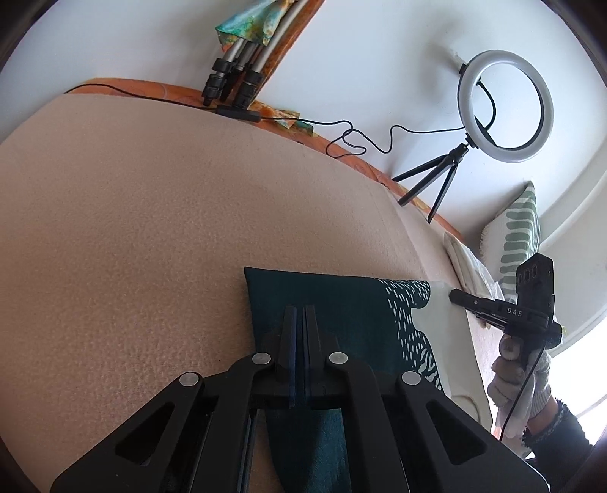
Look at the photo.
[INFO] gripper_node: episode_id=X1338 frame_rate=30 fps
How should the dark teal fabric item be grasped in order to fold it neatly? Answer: Gently, by its edges or corners.
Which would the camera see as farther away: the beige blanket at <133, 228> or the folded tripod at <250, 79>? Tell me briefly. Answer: Looks like the folded tripod.
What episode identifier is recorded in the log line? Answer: The episode identifier recorded in the log line is X1338.
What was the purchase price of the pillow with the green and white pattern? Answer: The price of the pillow cannot be determined from the photo.
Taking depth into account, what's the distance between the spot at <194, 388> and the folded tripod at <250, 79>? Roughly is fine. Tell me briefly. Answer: About 36 centimetres, straight-line.
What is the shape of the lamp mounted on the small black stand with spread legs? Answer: The lamp is shaped like a circular ring with an open centre.
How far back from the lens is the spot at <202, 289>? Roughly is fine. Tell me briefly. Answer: It's roughly 13 centimetres from the lens.
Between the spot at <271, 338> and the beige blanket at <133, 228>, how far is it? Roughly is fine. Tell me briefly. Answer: About 12 centimetres apart.
